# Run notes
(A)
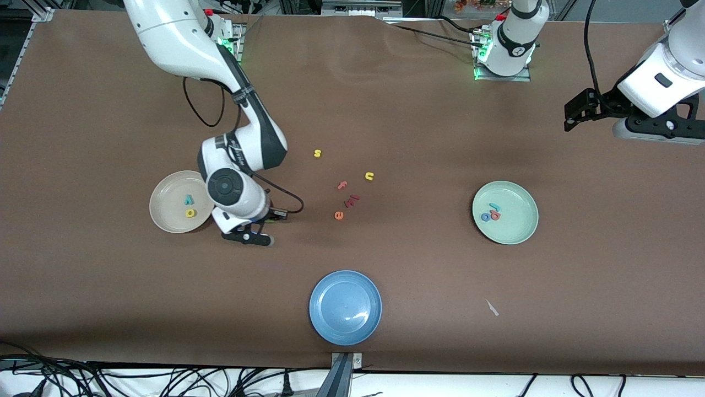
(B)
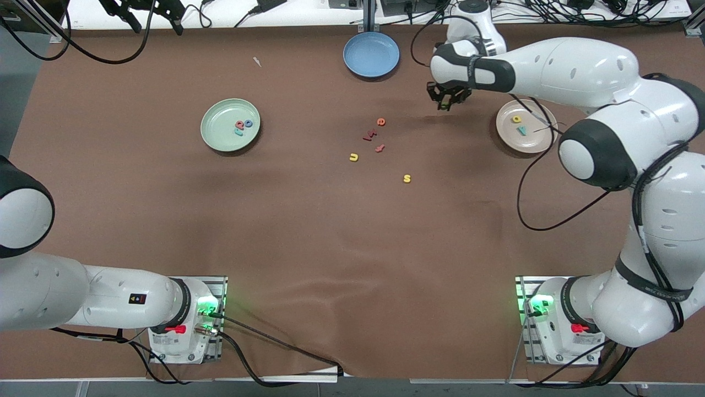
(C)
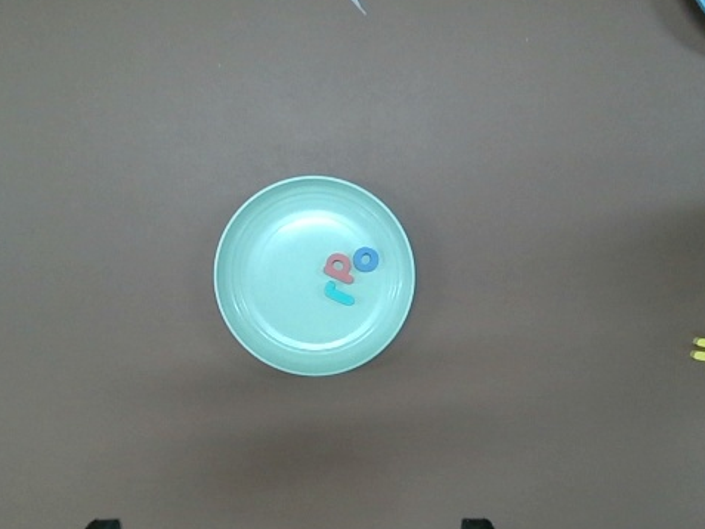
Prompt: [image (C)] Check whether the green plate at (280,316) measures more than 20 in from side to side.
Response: No

